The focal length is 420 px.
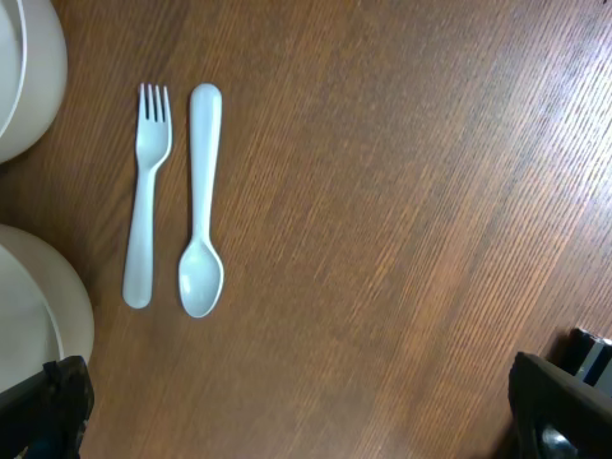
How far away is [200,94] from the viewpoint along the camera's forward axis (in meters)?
0.28

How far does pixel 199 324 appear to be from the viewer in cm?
30.9

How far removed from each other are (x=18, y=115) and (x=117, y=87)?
0.233ft

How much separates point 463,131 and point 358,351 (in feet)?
0.55

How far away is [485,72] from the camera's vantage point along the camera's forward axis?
263 millimetres

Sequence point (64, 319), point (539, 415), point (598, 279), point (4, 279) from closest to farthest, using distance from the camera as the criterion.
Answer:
point (539, 415), point (64, 319), point (598, 279), point (4, 279)

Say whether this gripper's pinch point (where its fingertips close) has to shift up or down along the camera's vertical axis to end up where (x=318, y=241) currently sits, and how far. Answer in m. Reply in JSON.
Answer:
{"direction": "up", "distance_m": 0.026}

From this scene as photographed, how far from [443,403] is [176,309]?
20.7 cm

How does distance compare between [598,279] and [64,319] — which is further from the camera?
[598,279]

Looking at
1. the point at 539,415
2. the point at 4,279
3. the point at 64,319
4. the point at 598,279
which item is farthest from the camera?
the point at 4,279

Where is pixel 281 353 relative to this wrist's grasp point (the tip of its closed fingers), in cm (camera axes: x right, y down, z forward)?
(-1.5, 5.8, 21.2)

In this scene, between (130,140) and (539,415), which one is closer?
(539,415)

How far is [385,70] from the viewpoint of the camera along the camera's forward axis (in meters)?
0.27

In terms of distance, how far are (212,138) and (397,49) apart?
0.13 meters

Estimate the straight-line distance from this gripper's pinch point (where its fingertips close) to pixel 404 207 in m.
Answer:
0.20

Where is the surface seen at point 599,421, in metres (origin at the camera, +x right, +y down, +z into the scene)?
(0.048, 0.031, 0.069)

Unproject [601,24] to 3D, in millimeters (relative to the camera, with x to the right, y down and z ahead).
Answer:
(177, -123, 253)

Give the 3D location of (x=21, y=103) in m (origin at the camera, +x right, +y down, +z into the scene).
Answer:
(-0.165, -0.073, 0.230)

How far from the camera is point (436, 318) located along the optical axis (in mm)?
291

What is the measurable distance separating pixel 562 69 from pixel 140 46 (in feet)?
0.90

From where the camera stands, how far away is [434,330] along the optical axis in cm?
29.3

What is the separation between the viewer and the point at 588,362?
269 mm

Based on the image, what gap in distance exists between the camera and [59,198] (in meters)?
0.30

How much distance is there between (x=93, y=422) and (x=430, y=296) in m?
0.29

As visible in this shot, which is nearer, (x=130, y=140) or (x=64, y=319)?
(x=64, y=319)

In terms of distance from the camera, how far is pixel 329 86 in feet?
0.90

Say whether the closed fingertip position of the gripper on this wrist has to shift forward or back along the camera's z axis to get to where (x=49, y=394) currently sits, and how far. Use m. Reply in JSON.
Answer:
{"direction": "back", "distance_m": 0.017}
